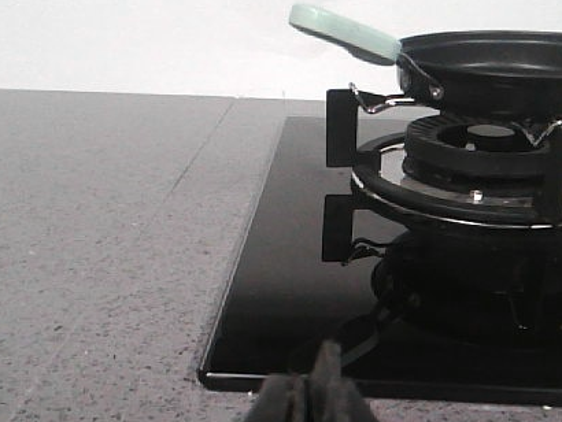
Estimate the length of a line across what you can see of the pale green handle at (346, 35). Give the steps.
Actual span: about 6.1 cm
Edges: (291, 13), (398, 56)
Span in the image = sqrt((398 - 291)^2 + (56 - 13)^2) = 115 px
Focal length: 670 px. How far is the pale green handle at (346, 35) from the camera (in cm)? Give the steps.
Depth = focal length * actual span / span in the image = 670 * 6.1 / 115 = 35.5 cm
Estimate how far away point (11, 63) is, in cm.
69.7
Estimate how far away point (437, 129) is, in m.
0.432
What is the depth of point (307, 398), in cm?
11.2
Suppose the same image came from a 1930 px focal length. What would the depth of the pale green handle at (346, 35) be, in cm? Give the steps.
Depth = focal length * actual span / span in the image = 1930 * 6.1 / 115 = 102.4 cm
